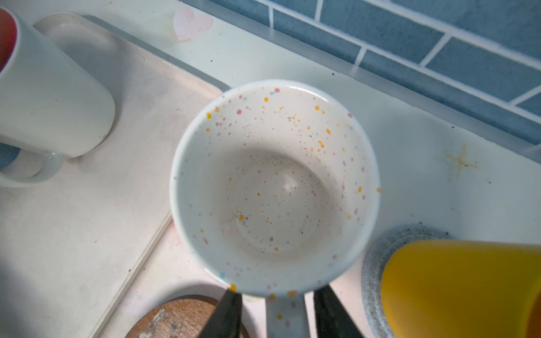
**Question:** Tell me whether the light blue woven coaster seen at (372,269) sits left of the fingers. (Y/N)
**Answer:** N

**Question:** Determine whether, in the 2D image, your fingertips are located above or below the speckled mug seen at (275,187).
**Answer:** below

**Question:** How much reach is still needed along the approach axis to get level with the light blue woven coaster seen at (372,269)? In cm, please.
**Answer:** 5.1 centimeters

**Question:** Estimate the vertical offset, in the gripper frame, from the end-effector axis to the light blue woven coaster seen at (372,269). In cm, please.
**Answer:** 5.3 centimeters down

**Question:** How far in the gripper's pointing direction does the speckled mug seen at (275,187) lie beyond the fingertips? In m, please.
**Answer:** 0.083 meters

